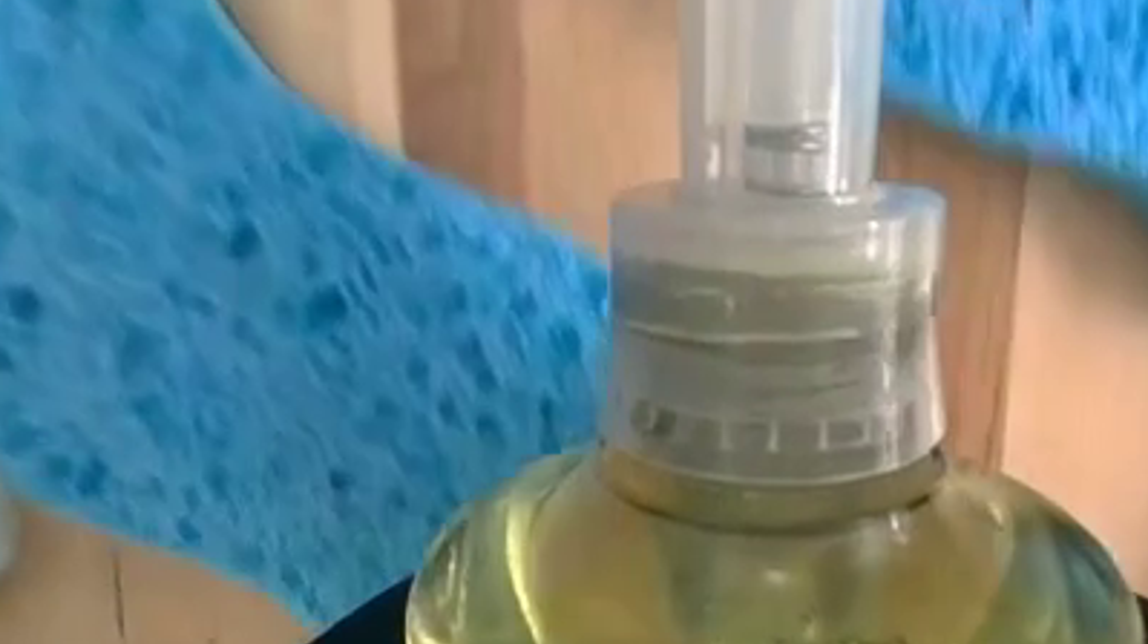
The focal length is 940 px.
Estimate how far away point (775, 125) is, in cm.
7.1
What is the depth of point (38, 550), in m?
0.137
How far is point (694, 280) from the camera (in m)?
0.069
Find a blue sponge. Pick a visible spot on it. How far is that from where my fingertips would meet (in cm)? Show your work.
Where the fingertips would meet: at (761, 577), depth ≈ 10.9 cm
Blue sponge: at (246, 337), depth ≈ 11.7 cm
Forward = object depth - fingertip depth = 11.7 - 10.9 = 0.8 cm
Right of the fingertips ≈ -6.4 cm
Down from the fingertips ≈ -2.9 cm
Straight-line distance = sqrt(forward^2 + right^2 + down^2) = sqrt(0.8^2 + (-6.4)^2 + (-2.9)^2) = 7.1 cm
